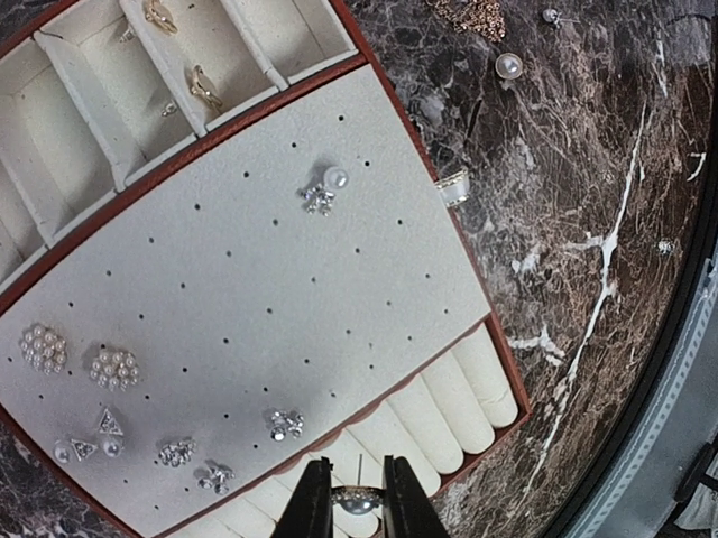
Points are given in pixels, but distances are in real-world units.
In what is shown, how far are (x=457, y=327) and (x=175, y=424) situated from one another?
0.301ft

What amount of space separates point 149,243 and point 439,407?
11.0 cm

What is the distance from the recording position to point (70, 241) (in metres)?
0.080

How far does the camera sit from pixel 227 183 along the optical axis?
3.57 inches

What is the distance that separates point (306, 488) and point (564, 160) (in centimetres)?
17.0

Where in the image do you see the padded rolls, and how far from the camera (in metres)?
(454, 387), 0.130 metres

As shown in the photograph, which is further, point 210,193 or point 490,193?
point 490,193

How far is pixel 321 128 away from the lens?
0.095 m

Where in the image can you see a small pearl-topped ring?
(358,501)

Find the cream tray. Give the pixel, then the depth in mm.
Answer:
[258,303], 99 mm

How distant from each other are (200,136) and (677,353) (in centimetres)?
37.0

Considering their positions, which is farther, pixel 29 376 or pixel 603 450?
pixel 603 450

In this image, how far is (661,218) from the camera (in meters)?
0.199

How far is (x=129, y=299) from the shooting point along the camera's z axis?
0.087 meters

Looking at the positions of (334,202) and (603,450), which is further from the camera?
(603,450)

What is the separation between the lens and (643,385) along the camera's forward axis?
9.16 inches

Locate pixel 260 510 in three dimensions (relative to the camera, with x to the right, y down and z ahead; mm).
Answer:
(-31, 83, 113)

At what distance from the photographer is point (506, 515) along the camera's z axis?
0.658ft

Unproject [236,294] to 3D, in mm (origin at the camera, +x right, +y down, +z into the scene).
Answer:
(-29, 6, 97)

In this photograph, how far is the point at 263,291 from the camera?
9.9 centimetres
